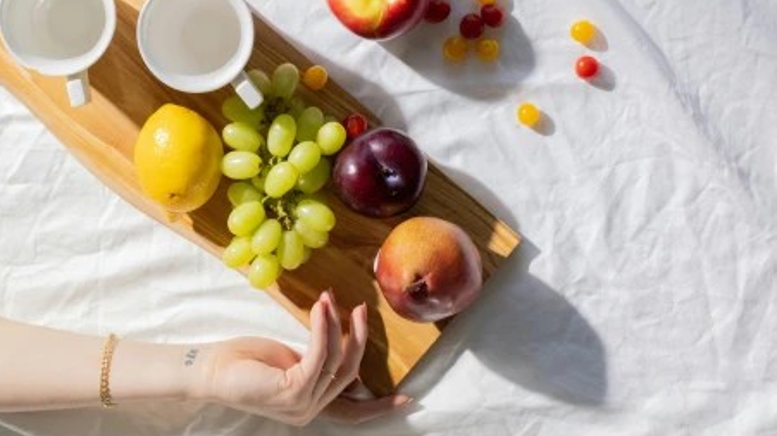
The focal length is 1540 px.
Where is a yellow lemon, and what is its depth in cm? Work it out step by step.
Location: (178, 159)
Endpoints: (171, 105), (186, 212)
Size in the image = sqrt((186 - 171)**2 + (212 - 105)**2) = 108 px
True size ~ 7.0 cm
Depth = focal length * true size / size in the image = 1540 * 7.0 / 108 = 99.8 cm
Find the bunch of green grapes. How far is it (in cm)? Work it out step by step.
Location: (278, 178)
Endpoints: (273, 283), (283, 64)
Size in the image = sqrt((283 - 273)**2 + (283 - 64)**2) = 219 px
True size ~ 14.5 cm
Depth = focal length * true size / size in the image = 1540 * 14.5 / 219 = 102.0 cm
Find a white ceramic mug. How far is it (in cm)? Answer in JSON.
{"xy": [57, 21], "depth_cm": 103.7}
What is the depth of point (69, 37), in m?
1.037
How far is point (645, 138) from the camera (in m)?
1.089
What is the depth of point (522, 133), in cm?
108.8
